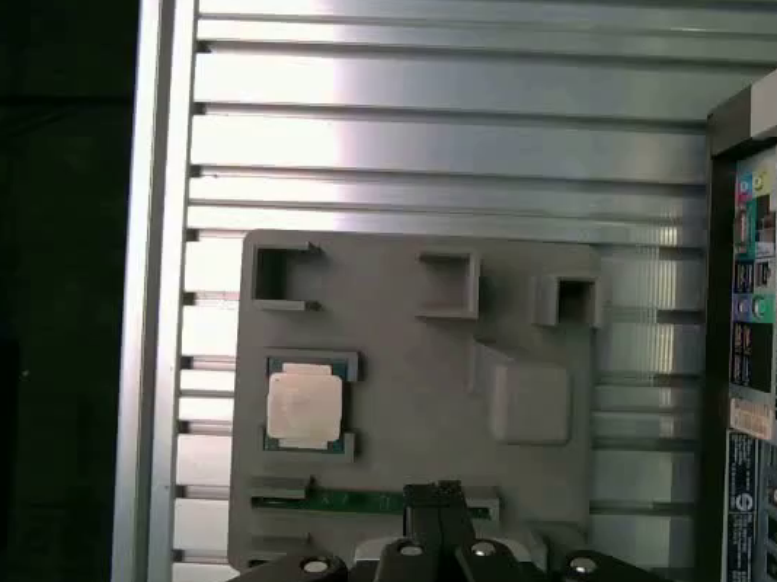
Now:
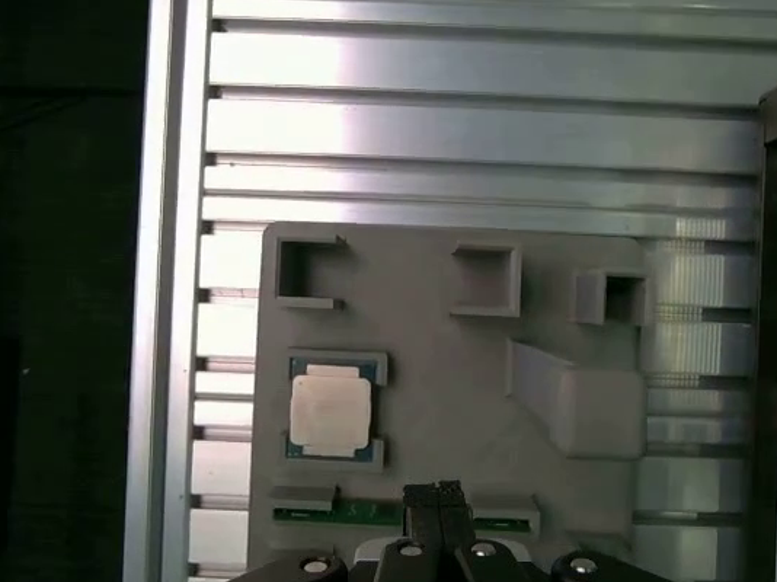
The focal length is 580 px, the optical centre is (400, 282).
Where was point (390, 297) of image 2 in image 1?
[362, 300]
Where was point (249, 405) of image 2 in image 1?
[230, 401]
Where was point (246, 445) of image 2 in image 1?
[227, 439]
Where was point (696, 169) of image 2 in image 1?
[651, 180]
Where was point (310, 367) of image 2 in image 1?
[286, 365]
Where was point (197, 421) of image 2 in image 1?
[182, 416]
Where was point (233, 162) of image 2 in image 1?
[217, 174]
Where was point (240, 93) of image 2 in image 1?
[224, 110]
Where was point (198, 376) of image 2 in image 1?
[183, 374]
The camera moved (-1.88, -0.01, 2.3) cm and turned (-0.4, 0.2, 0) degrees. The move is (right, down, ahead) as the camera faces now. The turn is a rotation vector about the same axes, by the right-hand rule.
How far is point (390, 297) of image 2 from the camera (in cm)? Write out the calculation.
Match in image 1: (362, 300)
Lens distortion: small
Corrected for the turn = (362, 300) rotated by (0.4, -0.2, 0) degrees = (360, 296)
Parallax in x = 360 - 390 = -30 px
Pixels from centre = 360 - 400 = -40 px
Depth = (focal length * move right - pixels from centre * move ahead) / parallax = (580 * (-1.88) - (-40) * 2.3) / (-30) = (-1090.4 - (-92)) / (-30) = -998.4 / (-30) = 33.3 cm
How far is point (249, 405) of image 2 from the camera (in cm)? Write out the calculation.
Match in image 1: (230, 401)
Lens distortion: small
Corrected for the turn = (230, 401) rotated by (0.4, -0.2, 0) degrees = (228, 397)
Parallax in x = 228 - 249 = -21 px
Pixels from centre = 228 - 400 = -172 px
Depth = (focal length * move right - pixels from centre * move ahead) / parallax = (580 * (-1.88) - (-172) * 2.3) / (-21) = (-1090.4 - (-395.6)) / (-21) = -694.8 / (-21) = 33.1 cm
